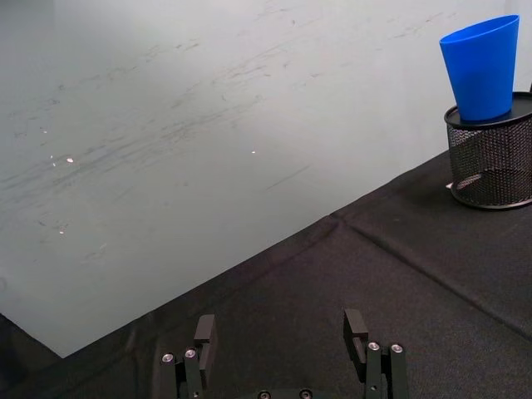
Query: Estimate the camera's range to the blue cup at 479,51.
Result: In camera coordinates, the blue cup at 479,51 has a depth of 28.9cm.
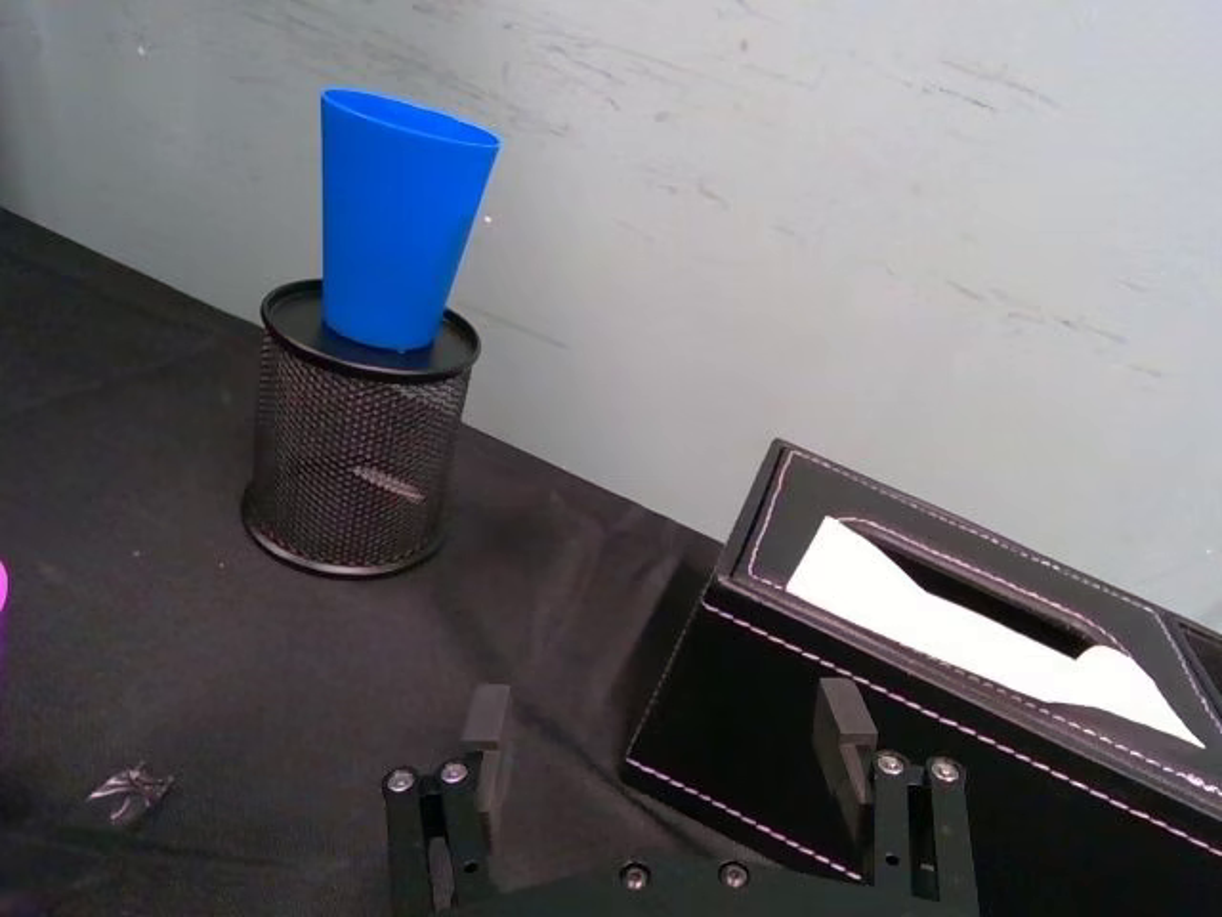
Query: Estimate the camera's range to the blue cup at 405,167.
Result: In camera coordinates, the blue cup at 405,167 has a depth of 24.7cm.
